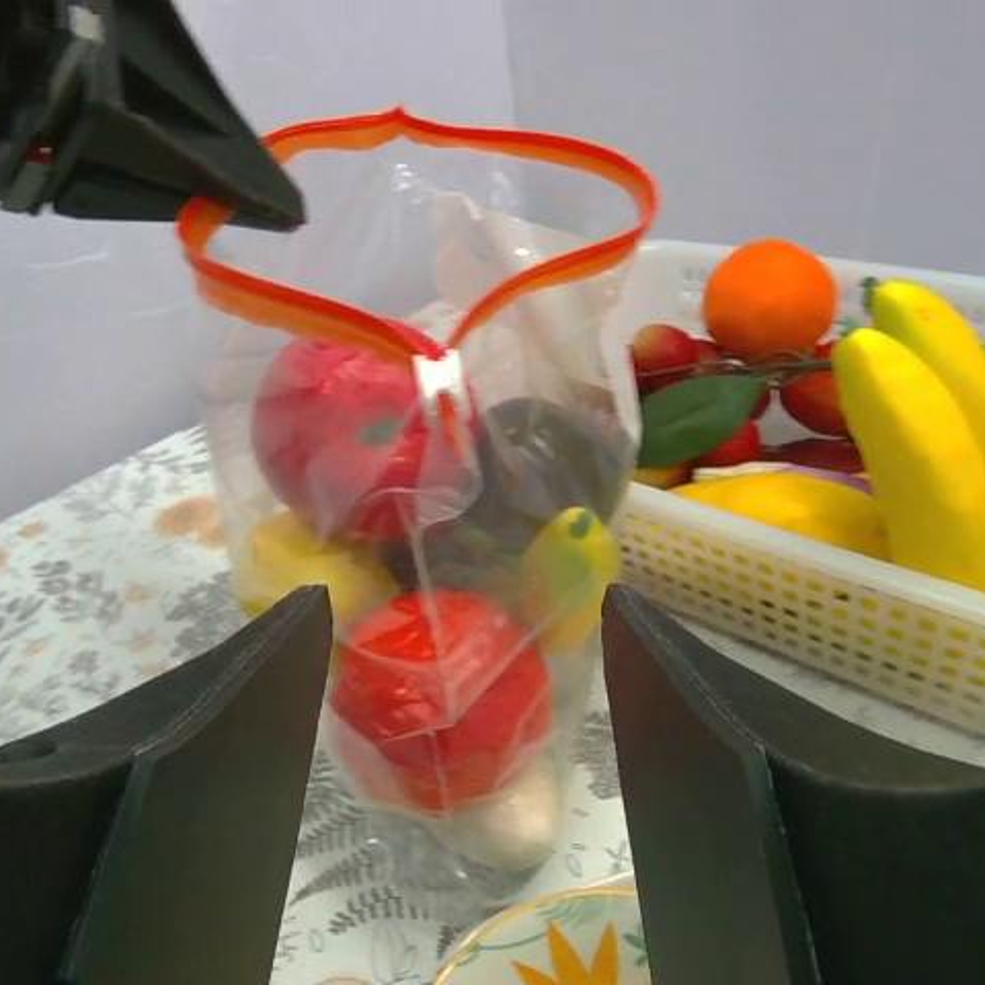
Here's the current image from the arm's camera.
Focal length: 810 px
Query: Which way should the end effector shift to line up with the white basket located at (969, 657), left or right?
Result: Right, I think.
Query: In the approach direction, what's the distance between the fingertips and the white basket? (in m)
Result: 0.063 metres ahead.
